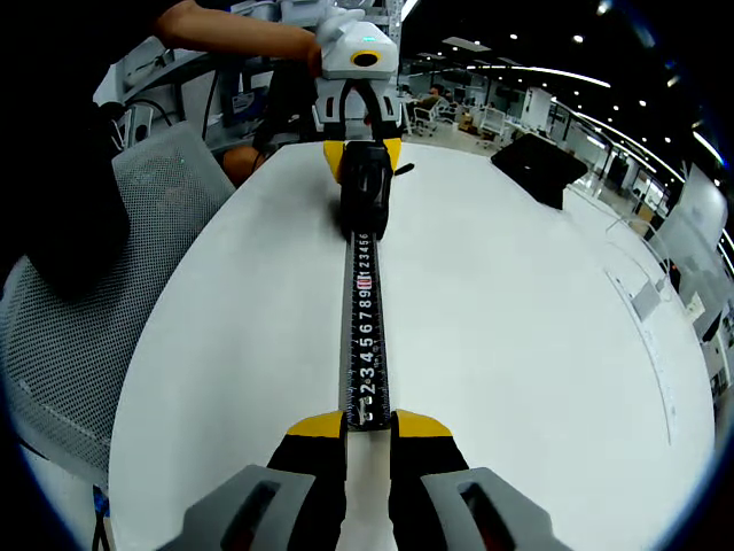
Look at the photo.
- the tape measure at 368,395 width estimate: 2.4 centimeters
